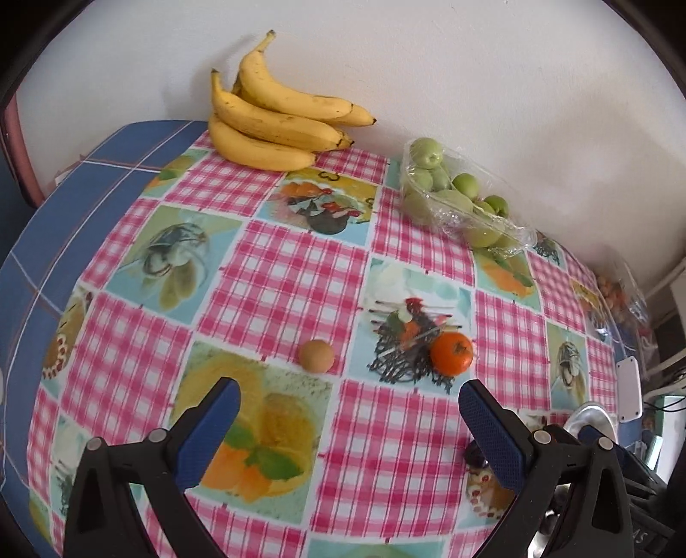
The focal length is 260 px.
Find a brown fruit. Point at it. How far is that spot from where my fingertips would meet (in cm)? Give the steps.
Where the fingertips would meet: at (347, 370), depth ≈ 13.1 cm
Brown fruit: at (316, 355), depth ≈ 17.9 cm
Ahead = object depth − fingertip depth = 17.9 − 13.1 = 4.8 cm
Right of the fingertips ≈ -2.1 cm
Down from the fingertips ≈ 0.2 cm
Distance = √(ahead² + right² + down²) = √(4.8² + (-2.1)² + 0.2²) = 5.2 cm
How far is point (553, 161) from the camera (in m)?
0.274
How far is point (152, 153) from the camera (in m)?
0.272
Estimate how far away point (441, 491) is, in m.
0.164
